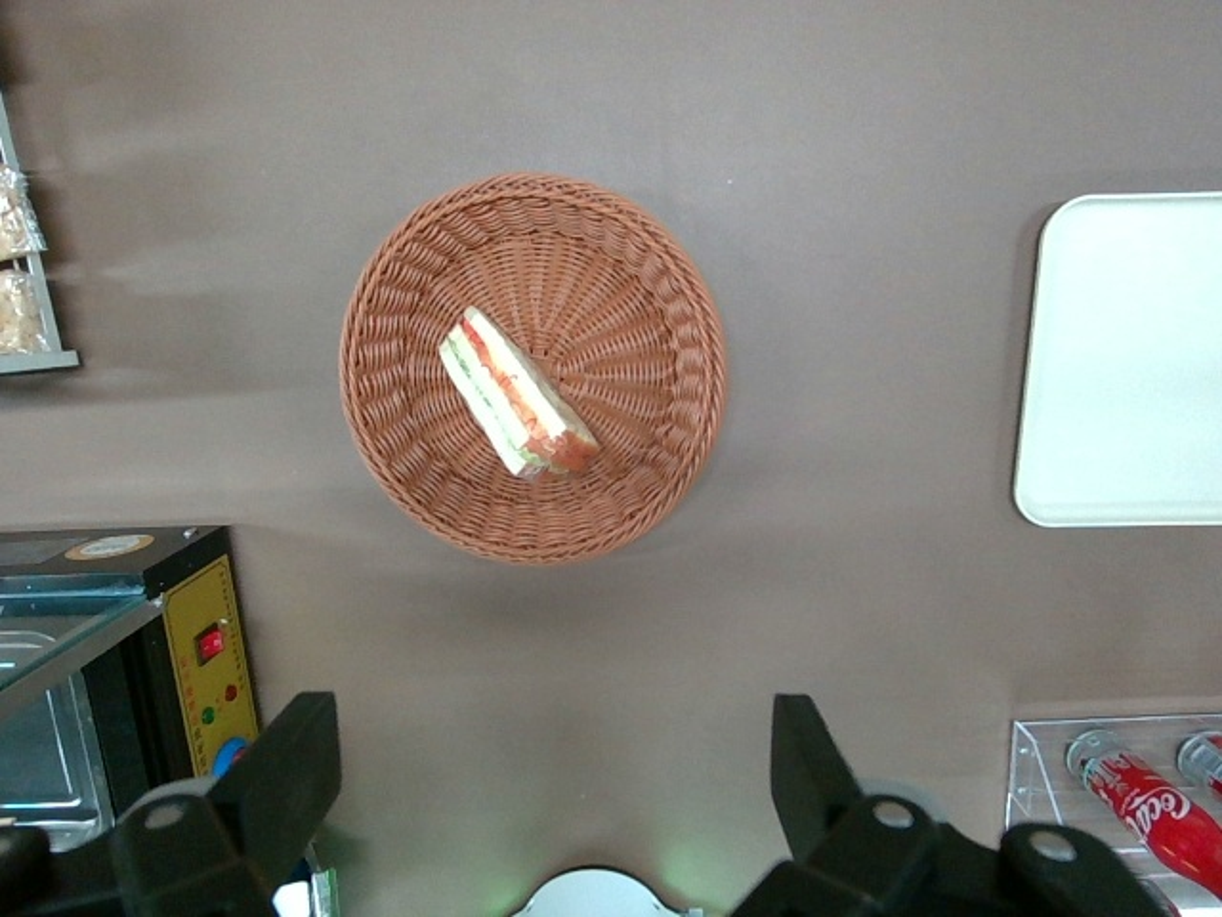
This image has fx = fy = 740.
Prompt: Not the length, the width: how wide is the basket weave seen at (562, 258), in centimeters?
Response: 29.2

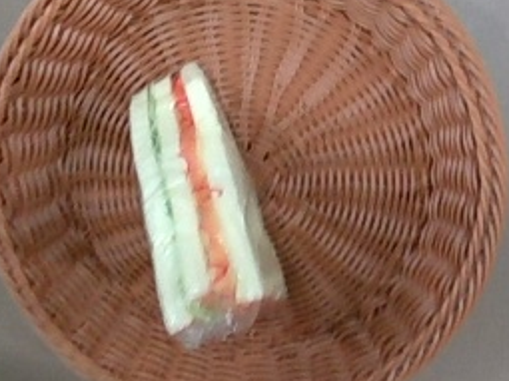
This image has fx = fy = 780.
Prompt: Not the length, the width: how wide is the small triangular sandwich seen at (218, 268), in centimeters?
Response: 5.6

